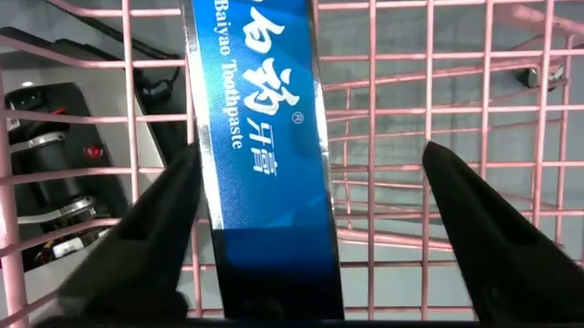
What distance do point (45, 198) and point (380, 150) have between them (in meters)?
0.736

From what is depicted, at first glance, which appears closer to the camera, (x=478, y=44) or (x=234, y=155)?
(x=234, y=155)

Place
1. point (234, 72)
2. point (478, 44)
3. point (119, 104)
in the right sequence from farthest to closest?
1. point (478, 44)
2. point (119, 104)
3. point (234, 72)

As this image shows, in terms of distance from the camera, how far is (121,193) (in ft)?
1.839

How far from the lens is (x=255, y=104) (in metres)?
0.099

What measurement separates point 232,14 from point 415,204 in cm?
72.4

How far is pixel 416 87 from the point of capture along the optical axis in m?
0.702

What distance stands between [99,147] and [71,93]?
0.370 ft

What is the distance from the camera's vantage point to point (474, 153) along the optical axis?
69.1 centimetres

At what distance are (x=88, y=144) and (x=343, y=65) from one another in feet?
1.859

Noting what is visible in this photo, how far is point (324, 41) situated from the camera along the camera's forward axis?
28.61 inches

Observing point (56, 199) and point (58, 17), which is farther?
point (58, 17)

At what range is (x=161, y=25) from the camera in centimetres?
75.7

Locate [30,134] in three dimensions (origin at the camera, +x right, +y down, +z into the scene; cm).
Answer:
(-51.0, -6.1, 60.9)

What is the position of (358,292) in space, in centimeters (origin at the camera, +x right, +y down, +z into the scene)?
(18.4, 32.3, 75.7)

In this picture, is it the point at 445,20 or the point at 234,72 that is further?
the point at 445,20

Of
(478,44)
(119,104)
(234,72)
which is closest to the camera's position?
(234,72)

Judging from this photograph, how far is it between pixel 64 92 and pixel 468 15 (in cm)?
85.1

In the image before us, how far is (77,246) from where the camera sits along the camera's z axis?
65.0 centimetres

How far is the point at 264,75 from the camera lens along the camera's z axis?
0.321 ft

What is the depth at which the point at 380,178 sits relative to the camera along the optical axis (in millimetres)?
728

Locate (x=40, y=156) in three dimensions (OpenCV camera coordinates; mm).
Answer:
(-481, -16, 597)

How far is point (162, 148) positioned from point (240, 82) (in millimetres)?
509
